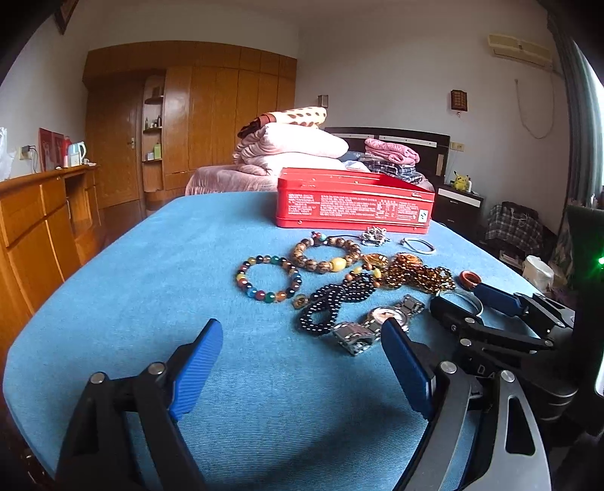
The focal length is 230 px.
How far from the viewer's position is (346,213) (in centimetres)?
31.7

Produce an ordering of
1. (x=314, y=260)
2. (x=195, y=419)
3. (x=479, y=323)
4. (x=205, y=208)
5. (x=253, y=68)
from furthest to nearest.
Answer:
(x=253, y=68) > (x=205, y=208) > (x=314, y=260) > (x=479, y=323) > (x=195, y=419)

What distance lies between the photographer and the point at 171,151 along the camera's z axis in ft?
8.840

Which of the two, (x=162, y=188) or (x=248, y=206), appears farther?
(x=162, y=188)

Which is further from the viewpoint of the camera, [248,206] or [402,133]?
[402,133]

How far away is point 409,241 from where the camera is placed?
0.301 metres

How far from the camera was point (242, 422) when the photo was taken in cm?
8.5

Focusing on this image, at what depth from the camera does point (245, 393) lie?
10.0 cm

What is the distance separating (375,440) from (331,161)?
1590 mm

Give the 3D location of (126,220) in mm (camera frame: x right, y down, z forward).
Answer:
(-2063, -436, 2136)

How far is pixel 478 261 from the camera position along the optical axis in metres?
0.253

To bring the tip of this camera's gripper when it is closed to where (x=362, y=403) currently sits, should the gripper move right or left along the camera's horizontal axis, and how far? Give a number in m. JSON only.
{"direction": "right", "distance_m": 0.031}

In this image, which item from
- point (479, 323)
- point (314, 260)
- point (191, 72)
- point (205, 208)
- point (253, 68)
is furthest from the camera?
point (253, 68)

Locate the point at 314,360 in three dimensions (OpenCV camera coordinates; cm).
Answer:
(0.7, 5.9, 12.3)

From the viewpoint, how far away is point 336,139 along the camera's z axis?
1428 mm

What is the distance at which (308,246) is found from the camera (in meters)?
0.261

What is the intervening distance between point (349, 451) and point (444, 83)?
10.079 feet

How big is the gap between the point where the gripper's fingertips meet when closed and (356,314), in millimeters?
51

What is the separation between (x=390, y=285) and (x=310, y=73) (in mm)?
4298

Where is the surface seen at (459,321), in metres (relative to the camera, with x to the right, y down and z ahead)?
(0.106, 0.043, 0.125)

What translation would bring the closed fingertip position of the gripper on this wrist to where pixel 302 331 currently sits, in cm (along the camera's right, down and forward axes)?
(0.0, 1.3, 1.5)

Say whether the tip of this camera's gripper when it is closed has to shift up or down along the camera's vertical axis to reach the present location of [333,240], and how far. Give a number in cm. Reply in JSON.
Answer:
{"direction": "up", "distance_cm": 5.4}

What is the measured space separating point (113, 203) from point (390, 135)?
4.191 meters

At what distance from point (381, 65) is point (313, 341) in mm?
3474

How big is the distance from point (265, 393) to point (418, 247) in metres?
0.263

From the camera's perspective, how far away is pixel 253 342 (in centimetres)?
13.4
